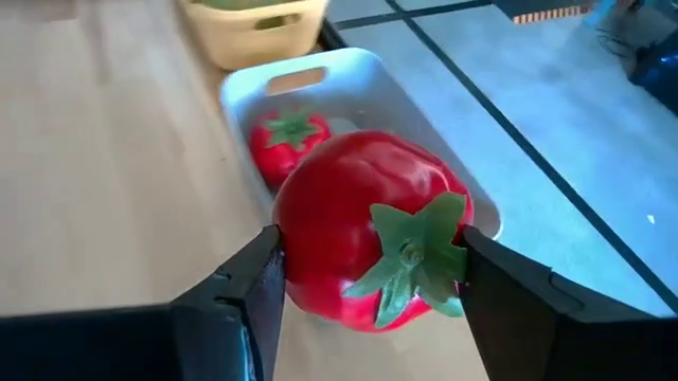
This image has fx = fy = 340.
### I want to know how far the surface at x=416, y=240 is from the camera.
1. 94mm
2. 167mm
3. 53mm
1. 94mm

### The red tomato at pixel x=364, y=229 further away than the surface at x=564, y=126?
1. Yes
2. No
2. No

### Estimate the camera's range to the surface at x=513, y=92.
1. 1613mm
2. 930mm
1. 1613mm

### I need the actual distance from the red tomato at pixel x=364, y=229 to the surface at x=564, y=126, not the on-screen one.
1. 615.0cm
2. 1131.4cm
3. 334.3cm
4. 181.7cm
4. 181.7cm

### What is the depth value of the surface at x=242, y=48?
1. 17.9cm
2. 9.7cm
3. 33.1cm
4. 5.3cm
3. 33.1cm

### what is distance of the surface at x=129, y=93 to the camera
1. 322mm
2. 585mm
1. 322mm

